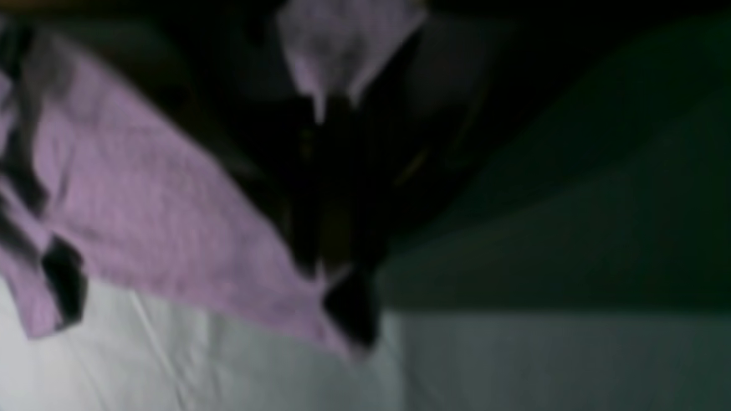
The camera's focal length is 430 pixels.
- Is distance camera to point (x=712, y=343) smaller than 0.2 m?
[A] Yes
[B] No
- [A] Yes
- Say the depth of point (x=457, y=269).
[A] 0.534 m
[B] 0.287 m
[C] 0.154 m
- [C] 0.154 m
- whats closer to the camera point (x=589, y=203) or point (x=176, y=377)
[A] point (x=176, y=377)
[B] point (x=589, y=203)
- [B] point (x=589, y=203)
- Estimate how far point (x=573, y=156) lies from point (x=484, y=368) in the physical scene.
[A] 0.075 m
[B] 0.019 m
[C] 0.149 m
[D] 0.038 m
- [A] 0.075 m
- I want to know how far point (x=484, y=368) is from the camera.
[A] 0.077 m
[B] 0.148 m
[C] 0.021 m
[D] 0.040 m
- [B] 0.148 m
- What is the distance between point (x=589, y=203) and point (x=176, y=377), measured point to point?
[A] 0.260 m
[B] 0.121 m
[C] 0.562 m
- [A] 0.260 m
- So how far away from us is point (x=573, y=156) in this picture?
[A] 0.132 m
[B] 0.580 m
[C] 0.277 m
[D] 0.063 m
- [A] 0.132 m
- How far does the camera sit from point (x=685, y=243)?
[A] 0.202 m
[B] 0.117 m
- [B] 0.117 m
